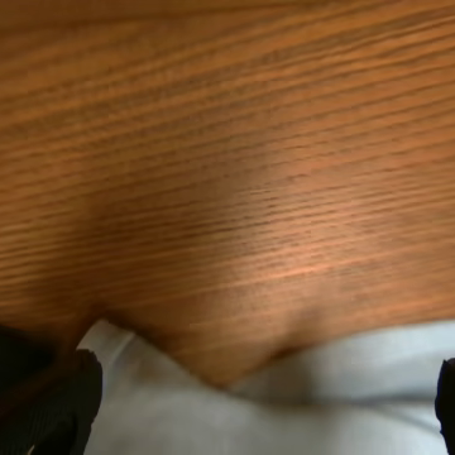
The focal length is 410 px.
From the fingertips, the distance to the grey garment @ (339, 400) comes to 9 cm.
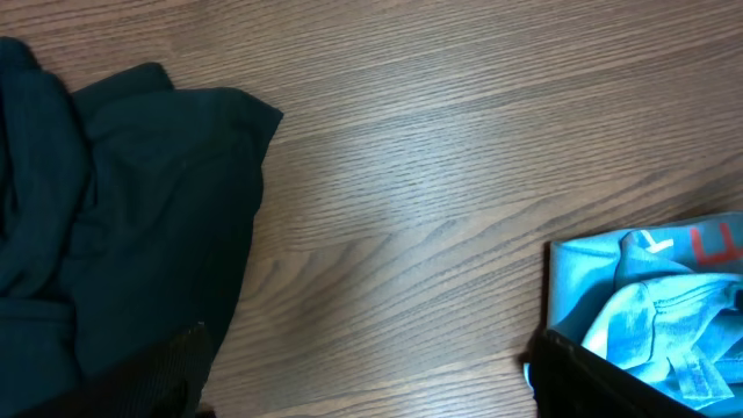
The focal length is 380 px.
From the fingertips, the distance to the black garment @ (132, 184) comes to 26 cm.
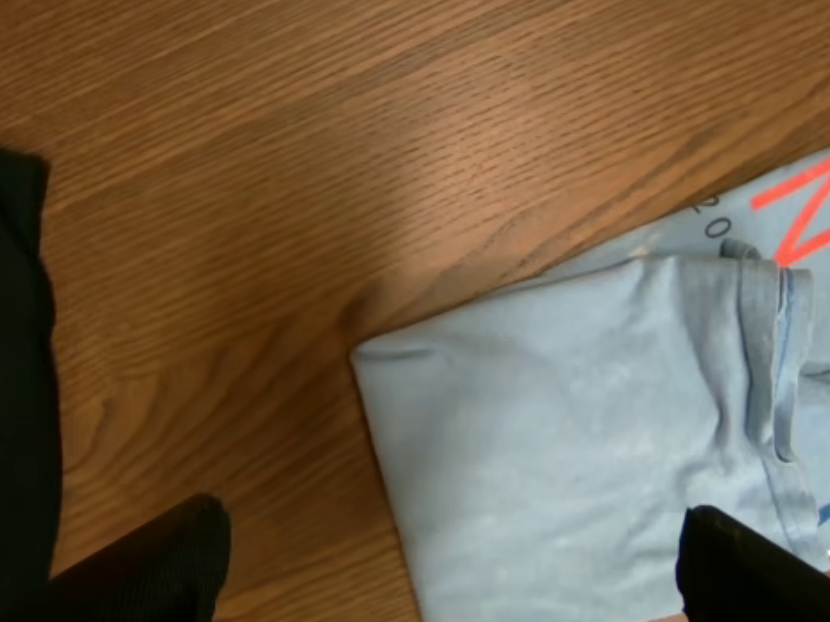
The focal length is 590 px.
From the fingertips, the distance to the grey garment @ (581, 402) comes to 22 cm.
